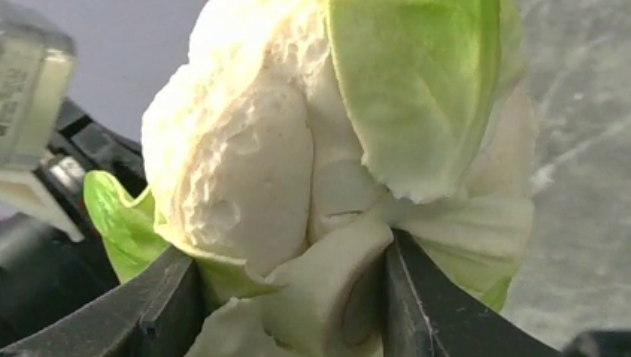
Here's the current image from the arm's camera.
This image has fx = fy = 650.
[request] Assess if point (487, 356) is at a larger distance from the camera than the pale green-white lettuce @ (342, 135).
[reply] Nope.
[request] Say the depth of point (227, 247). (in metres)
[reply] I'd estimate 0.117 metres.
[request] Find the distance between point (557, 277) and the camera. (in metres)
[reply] Point (557, 277) sits about 0.438 metres away.
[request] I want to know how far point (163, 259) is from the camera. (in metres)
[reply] I'd estimate 0.114 metres.
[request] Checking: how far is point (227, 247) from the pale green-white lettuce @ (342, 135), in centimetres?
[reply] I get 2.9 centimetres.
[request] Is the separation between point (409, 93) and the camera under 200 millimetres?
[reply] Yep.
